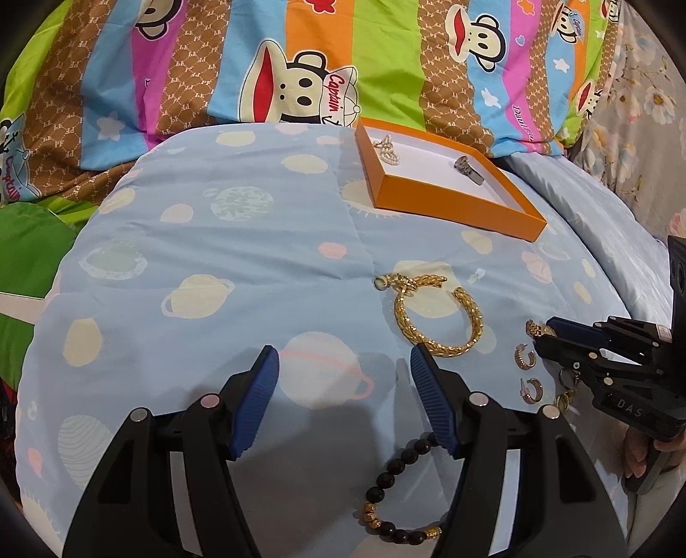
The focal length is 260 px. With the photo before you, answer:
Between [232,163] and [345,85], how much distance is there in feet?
0.99

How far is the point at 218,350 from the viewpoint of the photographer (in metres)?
0.12

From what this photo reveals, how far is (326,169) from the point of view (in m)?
0.25

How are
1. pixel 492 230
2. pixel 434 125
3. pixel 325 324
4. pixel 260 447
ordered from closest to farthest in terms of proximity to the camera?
pixel 260 447 → pixel 325 324 → pixel 492 230 → pixel 434 125

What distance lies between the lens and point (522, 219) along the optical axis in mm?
227

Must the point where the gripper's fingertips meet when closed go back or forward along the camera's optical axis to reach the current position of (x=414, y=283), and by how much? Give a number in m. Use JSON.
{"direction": "forward", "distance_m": 0.040}

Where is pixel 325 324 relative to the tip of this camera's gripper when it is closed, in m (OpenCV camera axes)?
(-0.009, -0.010, 0.011)

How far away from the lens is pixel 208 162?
0.23 meters

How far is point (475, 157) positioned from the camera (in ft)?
1.19

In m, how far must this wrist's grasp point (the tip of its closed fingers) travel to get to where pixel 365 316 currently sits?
0.03

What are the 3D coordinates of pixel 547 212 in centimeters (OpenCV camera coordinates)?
(34.7, -11.2, 33.7)

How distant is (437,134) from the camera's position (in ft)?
1.47

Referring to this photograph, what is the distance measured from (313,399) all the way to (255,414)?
34 mm

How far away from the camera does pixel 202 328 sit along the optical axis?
0.12m

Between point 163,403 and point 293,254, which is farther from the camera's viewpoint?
point 293,254

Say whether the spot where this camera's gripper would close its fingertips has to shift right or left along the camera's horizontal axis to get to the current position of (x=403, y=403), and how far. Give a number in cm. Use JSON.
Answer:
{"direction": "right", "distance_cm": 3.1}

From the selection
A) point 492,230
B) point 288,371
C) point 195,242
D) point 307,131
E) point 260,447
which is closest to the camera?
point 260,447

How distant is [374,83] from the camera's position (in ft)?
1.28

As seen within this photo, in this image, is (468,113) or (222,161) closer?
(222,161)

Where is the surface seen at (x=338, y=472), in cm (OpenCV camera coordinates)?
(-0.2, 8.4, 9.2)

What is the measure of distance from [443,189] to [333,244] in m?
0.11

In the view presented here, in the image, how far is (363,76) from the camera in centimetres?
37.8

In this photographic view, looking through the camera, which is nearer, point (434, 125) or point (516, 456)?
point (516, 456)

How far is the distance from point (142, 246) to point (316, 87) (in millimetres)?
387

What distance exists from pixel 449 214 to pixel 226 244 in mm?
190

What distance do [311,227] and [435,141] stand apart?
294 mm

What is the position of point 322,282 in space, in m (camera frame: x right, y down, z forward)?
(-0.012, 0.002, 0.159)
